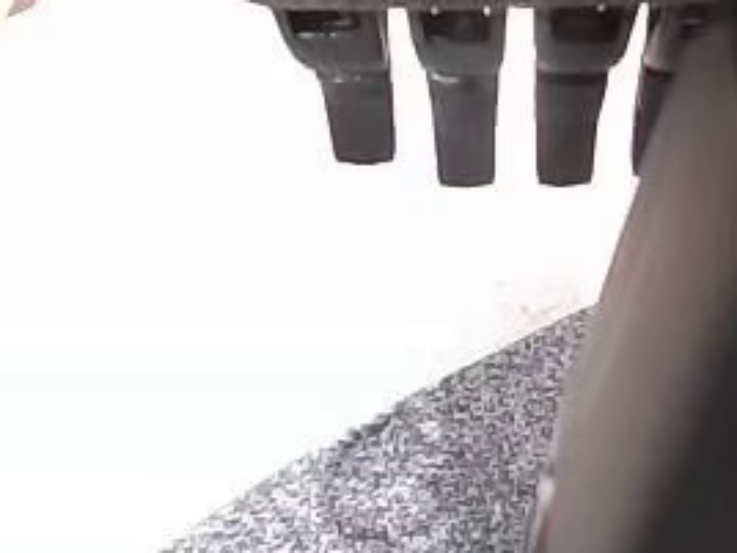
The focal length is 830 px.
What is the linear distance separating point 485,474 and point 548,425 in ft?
0.147

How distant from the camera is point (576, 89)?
0.152m

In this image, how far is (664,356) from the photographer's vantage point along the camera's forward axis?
2.44 inches

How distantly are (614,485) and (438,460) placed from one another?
422 mm

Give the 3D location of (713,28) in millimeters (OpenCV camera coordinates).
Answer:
(29, -21, 64)

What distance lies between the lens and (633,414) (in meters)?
0.066

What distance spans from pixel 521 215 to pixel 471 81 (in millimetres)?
366

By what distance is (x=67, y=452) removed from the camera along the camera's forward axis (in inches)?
20.61

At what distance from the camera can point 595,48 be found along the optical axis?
12.9cm

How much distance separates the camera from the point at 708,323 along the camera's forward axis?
56 mm

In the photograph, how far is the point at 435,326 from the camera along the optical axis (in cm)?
50.7

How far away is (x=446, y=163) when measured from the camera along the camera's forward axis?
208 millimetres

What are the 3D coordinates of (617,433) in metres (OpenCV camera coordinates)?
(0.021, 0.013, 0.069)

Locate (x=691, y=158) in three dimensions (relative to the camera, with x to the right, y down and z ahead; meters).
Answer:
(0.025, -0.009, 0.061)

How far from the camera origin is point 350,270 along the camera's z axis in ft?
1.737
